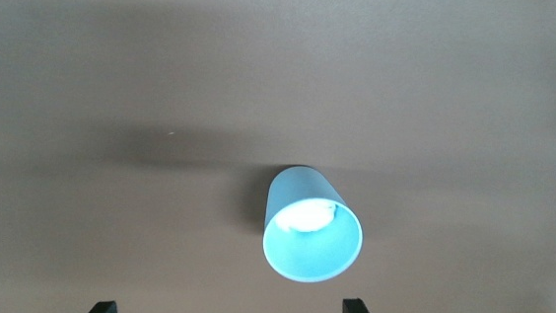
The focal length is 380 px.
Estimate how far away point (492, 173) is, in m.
0.363
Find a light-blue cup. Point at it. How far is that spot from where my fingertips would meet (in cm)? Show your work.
Where the fingertips would meet: at (231, 304), depth ≈ 16.4 cm
Light-blue cup: at (312, 235), depth ≈ 34.9 cm
Ahead = object depth − fingertip depth = 34.9 − 16.4 = 18.5 cm
Right of the fingertips ≈ 6.1 cm
Down from the fingertips ≈ 0.4 cm
Distance = √(ahead² + right² + down²) = √(18.5² + 6.1² + 0.4²) = 19.5 cm
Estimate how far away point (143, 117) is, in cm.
33.0
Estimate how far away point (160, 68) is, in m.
0.314
